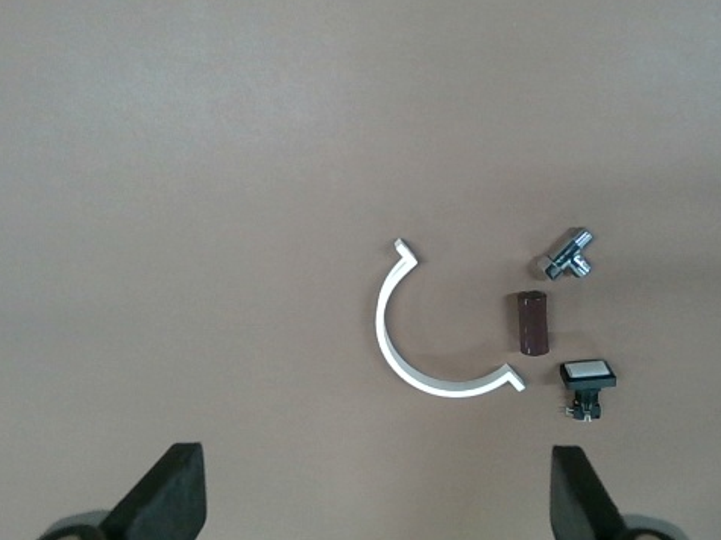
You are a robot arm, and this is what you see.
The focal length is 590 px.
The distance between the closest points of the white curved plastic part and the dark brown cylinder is 0.8 inches.
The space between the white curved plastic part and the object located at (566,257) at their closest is 3.7 inches.
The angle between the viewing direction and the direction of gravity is 14°.
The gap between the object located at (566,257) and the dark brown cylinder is 0.6 inches.
